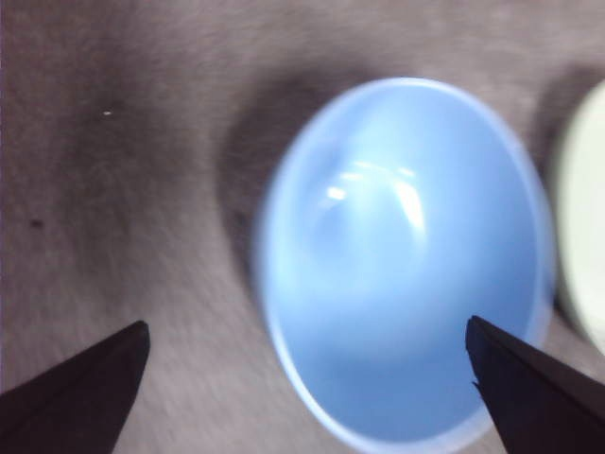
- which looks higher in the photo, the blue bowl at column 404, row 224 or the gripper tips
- The blue bowl at column 404, row 224
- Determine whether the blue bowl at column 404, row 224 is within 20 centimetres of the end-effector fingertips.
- Yes
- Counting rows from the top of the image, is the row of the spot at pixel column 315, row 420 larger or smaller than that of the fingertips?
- Larger
